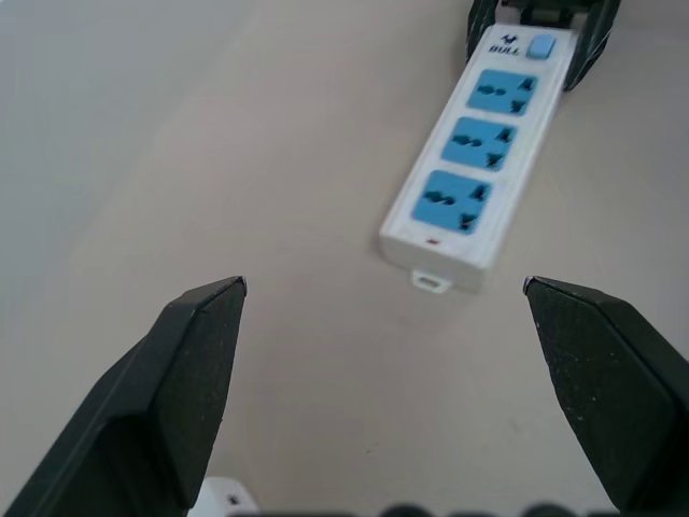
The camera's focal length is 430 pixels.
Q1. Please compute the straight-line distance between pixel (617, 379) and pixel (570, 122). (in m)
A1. About 0.235 m

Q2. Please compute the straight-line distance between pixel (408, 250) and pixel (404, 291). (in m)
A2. About 0.023 m

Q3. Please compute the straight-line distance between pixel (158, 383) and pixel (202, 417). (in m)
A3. About 0.016 m

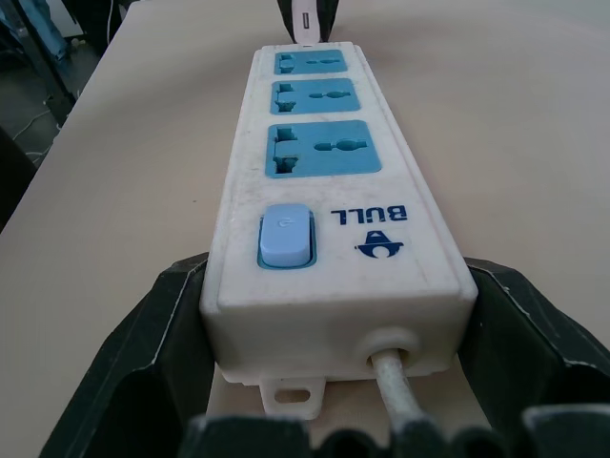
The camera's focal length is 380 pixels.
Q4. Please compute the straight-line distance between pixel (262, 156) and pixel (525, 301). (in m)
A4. About 0.075 m

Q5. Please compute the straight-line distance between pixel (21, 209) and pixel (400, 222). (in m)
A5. About 0.166 m

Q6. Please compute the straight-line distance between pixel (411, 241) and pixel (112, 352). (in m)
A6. About 0.060 m

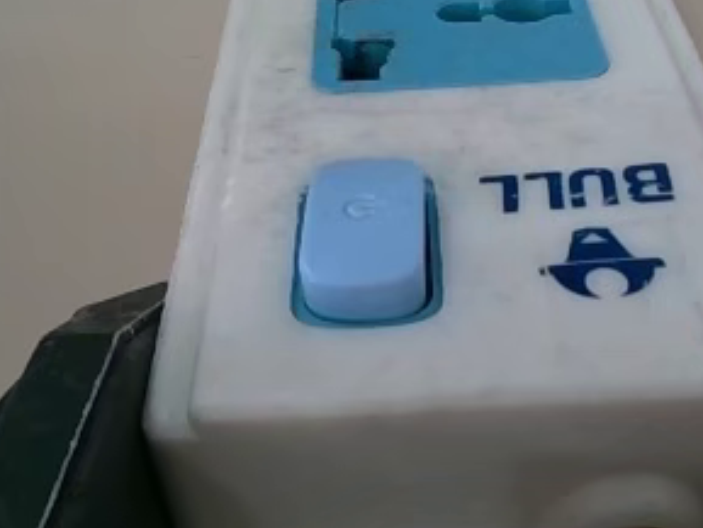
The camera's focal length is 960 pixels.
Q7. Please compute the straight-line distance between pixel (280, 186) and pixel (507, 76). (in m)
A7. About 0.029 m

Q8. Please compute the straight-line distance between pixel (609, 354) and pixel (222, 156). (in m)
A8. About 0.043 m

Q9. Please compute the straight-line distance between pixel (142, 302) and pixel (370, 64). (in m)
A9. About 0.042 m

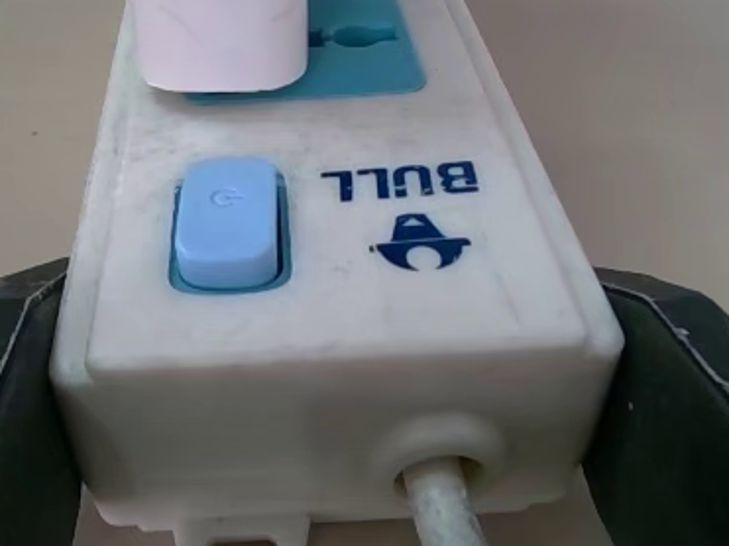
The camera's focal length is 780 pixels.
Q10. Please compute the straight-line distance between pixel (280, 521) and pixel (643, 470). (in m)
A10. About 0.038 m

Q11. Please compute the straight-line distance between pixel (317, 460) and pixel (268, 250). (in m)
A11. About 0.022 m

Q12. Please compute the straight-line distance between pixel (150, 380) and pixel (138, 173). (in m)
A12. About 0.028 m

